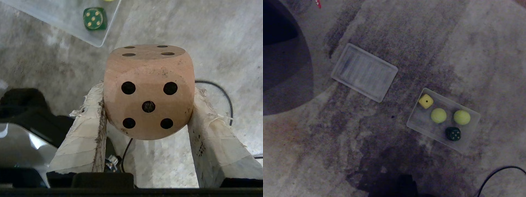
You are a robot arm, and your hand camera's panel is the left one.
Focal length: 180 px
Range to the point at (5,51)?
509 millimeters

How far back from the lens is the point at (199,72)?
499 millimeters

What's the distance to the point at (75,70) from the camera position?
517 millimeters

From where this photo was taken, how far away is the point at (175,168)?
618 millimeters

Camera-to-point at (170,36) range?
471 millimeters

